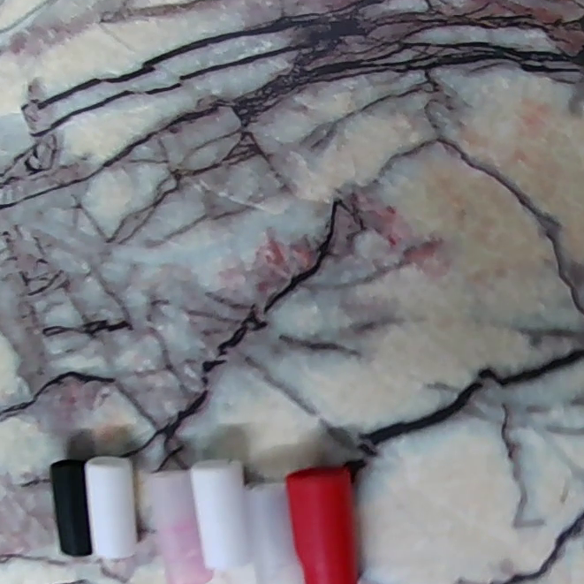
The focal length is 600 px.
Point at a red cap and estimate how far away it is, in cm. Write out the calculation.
Pixel: (319, 493)
Edge pixels: (294, 540), (354, 532)
Size in pixels = √((354 − 294)² + (540 − 532)²) = 61 px
Real size ≈ 1.7 cm
Depth = focal length × real size / size in pixels = 600 × 1.7 / 61 = 16.7 cm
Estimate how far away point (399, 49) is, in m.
0.161
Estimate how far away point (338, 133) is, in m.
0.166
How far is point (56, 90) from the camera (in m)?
0.187
